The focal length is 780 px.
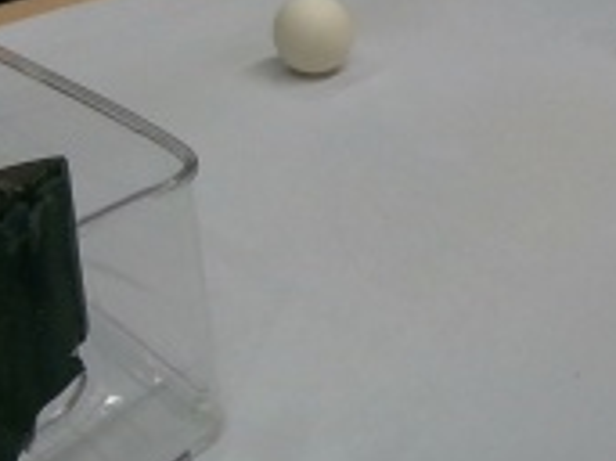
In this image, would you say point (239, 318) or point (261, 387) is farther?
point (239, 318)

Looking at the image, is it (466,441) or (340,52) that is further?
(340,52)

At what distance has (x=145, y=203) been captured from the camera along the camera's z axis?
0.16 m

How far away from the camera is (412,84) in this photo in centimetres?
37.9

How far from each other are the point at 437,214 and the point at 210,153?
102 mm

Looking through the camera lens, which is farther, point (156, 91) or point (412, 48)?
point (412, 48)

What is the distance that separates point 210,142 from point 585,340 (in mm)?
180

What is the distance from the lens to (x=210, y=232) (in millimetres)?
285

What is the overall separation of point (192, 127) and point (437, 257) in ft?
0.46

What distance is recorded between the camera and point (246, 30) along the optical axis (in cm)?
44.8

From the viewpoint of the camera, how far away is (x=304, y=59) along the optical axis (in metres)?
0.38

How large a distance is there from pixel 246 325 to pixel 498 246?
91 mm

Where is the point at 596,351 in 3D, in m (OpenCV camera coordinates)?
(0.085, 0.035, 0.225)

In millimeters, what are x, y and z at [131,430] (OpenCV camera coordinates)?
(-38, 44, 183)

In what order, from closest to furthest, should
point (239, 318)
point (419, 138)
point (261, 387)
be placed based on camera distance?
point (261, 387) → point (239, 318) → point (419, 138)

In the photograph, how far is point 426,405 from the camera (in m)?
0.21

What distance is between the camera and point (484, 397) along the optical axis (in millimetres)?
214

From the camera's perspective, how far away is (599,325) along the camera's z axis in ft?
0.77

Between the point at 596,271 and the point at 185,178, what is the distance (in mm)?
153

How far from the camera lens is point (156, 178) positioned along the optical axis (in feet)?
0.60

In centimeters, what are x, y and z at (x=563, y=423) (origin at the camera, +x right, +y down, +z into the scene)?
(6.8, 5.1, 20.5)

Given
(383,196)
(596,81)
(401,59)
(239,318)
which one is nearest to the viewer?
(239,318)

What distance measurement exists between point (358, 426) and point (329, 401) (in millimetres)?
12
